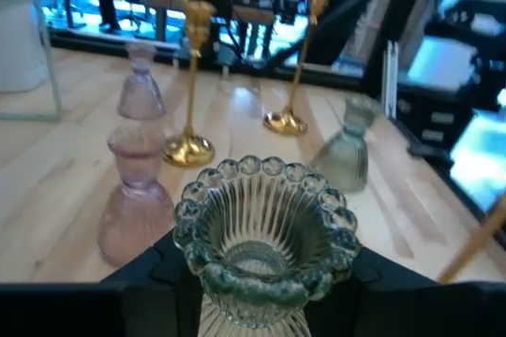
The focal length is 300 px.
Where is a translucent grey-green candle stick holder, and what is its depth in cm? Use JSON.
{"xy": [266, 225], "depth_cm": 9.6}
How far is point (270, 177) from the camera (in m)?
0.089
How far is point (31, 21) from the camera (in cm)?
45.5
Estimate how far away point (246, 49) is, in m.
0.698
